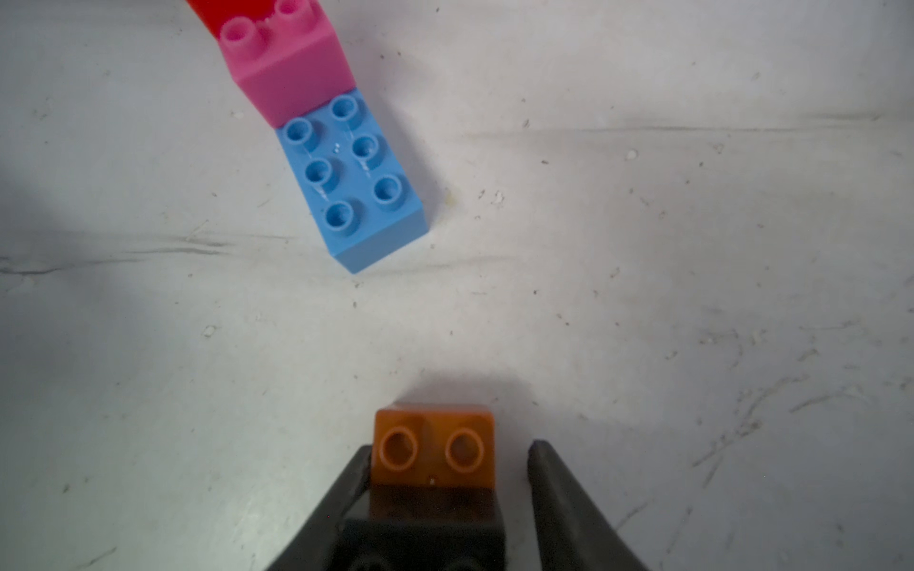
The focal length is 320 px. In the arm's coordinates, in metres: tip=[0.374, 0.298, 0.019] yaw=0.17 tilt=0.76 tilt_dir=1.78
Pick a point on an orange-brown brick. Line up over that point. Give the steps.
Orange-brown brick: pixel (434, 446)
Spot straight below the gripper: (453, 462)
Error right in the picture ≈ -0.005 m
Error up in the picture ≈ 0.007 m
Picture right, in the arm's axes = (cos(yaw), sin(yaw)) = (cos(0.17), sin(0.17)) = (0.986, 0.169)
Picture up, in the arm's axes = (-sin(yaw), cos(yaw)) = (-0.169, 0.986)
Move = error right × picture right + error up × picture up = -0.005 × (0.986, 0.169) + 0.007 × (-0.169, 0.986) = (-0.006, 0.006) m
Target = tip + move = (0.374, 0.298) + (-0.006, 0.006) = (0.368, 0.304) m
Distance to move = √((-0.006)² + 0.006²) = 0.008 m
Lined up already (within 0.02 m)? 0.008 < 0.02, so yes
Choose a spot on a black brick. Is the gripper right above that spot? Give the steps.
Black brick: pixel (424, 538)
Spot straight below the gripper: (453, 462)
Error right in the picture ≈ -0.005 m
Error up in the picture ≈ -0.006 m
Picture right, in the arm's axes = (cos(yaw), sin(yaw)) = (cos(0.17), sin(0.17)) = (0.986, 0.169)
Picture up, in the arm's axes = (-sin(yaw), cos(yaw)) = (-0.169, 0.986)
Move = error right × picture right + error up × picture up = -0.005 × (0.986, 0.169) + (-0.006) × (-0.169, 0.986) = (-0.004, -0.007) m
Target = tip + move = (0.374, 0.298) + (-0.004, -0.007) = (0.370, 0.291) m
Distance to move = √((-0.004)² + (-0.007)²) = 0.008 m
Lined up (within 0.02 m)? 0.008 < 0.02, so yes
